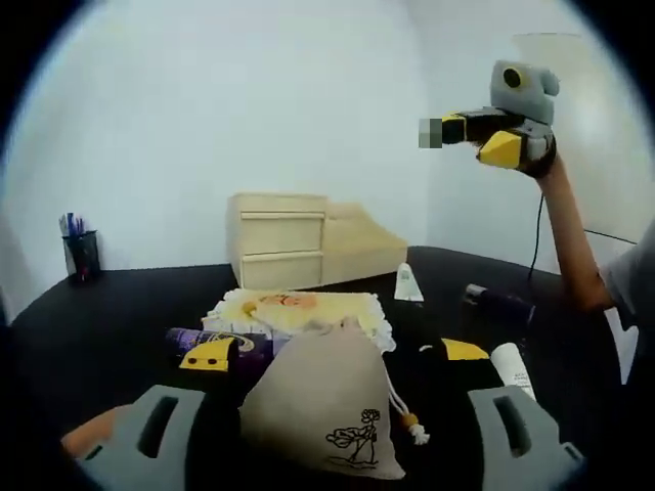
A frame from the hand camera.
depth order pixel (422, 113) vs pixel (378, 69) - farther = pixel (422, 113)
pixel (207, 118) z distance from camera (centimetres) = 37
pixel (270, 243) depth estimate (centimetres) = 30
